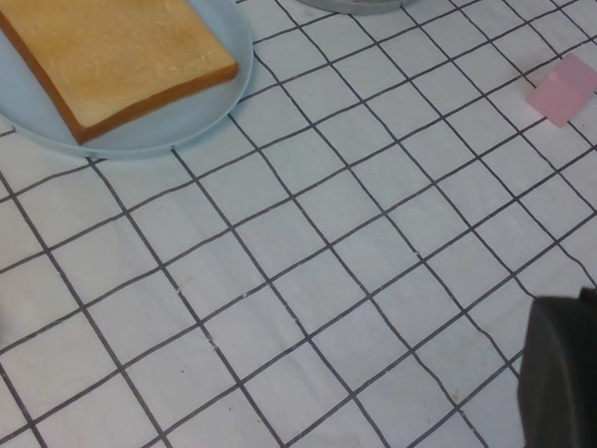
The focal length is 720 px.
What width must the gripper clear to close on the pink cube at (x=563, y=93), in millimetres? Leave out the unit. 37
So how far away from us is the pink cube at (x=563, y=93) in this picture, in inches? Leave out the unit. 23.0
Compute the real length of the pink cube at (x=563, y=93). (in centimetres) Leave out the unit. 5.4
